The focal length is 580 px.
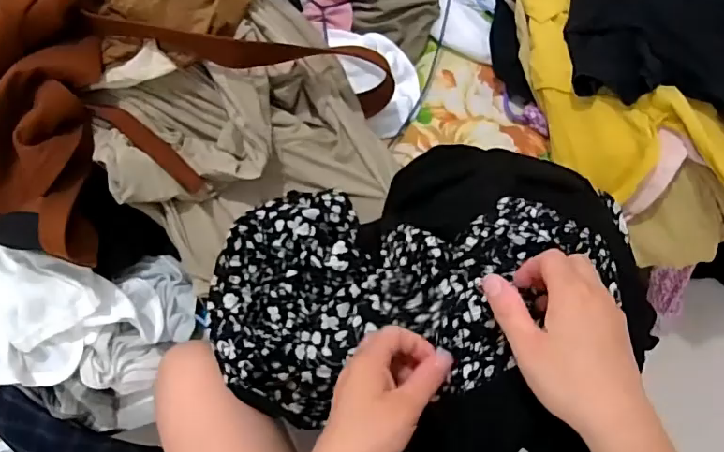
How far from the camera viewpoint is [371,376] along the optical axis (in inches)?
14.98

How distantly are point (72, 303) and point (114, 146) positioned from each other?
6.34 inches

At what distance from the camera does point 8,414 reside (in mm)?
560

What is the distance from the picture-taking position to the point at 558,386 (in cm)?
31.4

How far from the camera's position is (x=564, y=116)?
1.863 ft

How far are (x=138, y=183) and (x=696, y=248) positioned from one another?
62.2 cm

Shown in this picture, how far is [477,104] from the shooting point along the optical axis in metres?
0.669

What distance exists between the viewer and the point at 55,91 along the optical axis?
1.580 ft

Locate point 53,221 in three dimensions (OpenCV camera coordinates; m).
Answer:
(-0.272, -0.011, 0.456)

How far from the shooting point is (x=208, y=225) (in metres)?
0.584

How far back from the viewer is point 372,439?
352 millimetres

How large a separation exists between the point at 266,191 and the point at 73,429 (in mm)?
378

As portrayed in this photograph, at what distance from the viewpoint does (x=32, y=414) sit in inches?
22.46

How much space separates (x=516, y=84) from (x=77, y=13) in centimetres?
48.3

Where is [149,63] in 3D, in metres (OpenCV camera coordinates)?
(-0.207, -0.162, 0.521)

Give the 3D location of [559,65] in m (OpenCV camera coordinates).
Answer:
(0.210, -0.178, 0.581)
